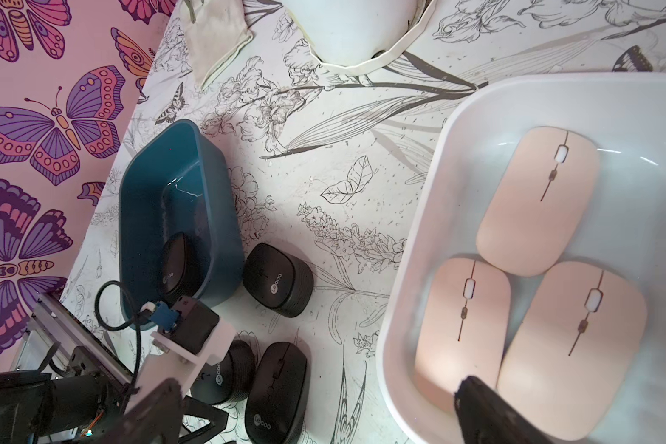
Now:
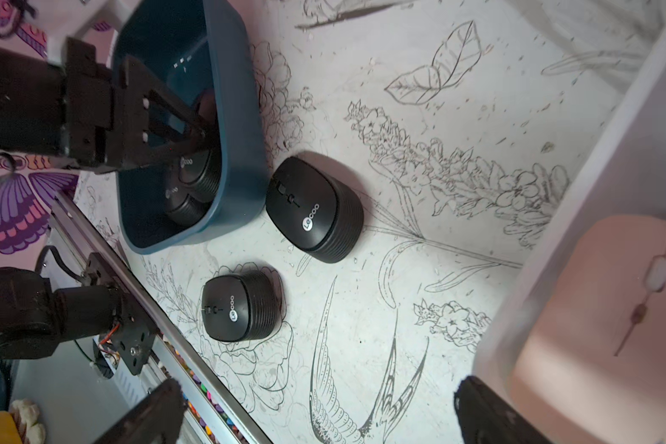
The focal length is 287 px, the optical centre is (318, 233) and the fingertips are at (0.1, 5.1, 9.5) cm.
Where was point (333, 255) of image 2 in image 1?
[294, 310]
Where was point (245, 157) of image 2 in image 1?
[227, 246]
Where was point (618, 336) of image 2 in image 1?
[457, 328]
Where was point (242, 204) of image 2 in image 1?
[225, 281]
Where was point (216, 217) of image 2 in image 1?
[205, 294]
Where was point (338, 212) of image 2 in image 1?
[295, 278]
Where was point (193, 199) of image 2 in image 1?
[185, 282]
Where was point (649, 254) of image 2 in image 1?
[464, 278]
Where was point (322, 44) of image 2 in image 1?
[278, 168]
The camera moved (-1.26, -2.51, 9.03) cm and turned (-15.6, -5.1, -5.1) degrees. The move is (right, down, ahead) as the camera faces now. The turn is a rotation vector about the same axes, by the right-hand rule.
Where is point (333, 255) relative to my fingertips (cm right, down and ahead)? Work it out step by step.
Same point in image 1: (294, 310)
Lens distortion: small, but non-square pixels can throw off triangulation
Estimated depth ≈ 21.6 cm
Right of the camera = (x − centre x) × depth ÷ focal length = (333 − 318) × 21.6 ÷ 287 = 1.1 cm
Down from the camera = (y − centre y) × depth ÷ focal length = (255 − 233) × 21.6 ÷ 287 = 1.7 cm
Offset = (right, down, depth) − fingertips = (1.1, 1.7, 21.6) − (0.1, 5.1, 9.5) = (1.0, -3.4, 12.1) cm
Between the fingers? no
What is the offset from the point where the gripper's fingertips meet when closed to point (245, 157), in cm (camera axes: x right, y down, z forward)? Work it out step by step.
Same point in image 1: (227, 246)
Lens distortion: small, but non-square pixels can throw off triangulation
Estimated depth ≈ 23.5 cm
Right of the camera ≈ -6.0 cm
Down from the camera ≈ -5.7 cm
Offset = (right, down, depth) − fingertips = (-6.0, -5.7, 23.5) − (0.1, 5.1, 9.5) = (-6.1, -10.8, 14.0) cm
Between the fingers? no
